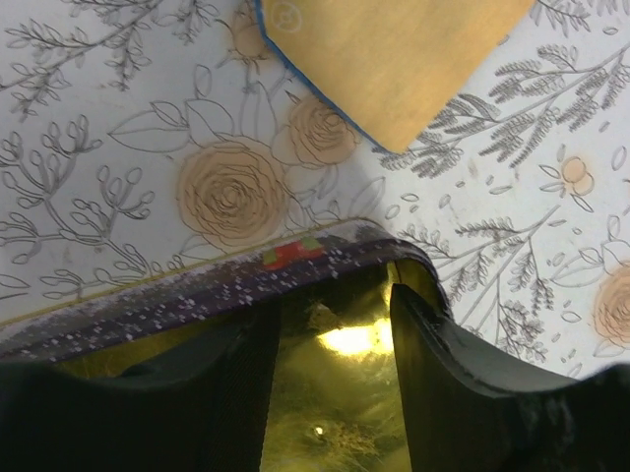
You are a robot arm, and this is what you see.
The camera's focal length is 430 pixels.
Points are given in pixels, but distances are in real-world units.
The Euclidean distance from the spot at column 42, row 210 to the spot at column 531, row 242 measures 184 millimetres.
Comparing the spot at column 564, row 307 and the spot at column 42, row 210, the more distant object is the spot at column 564, row 307.
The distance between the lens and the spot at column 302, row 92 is 150 millimetres.
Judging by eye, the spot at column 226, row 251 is 158 millimetres from the camera.
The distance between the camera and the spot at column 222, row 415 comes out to 74 millimetres.
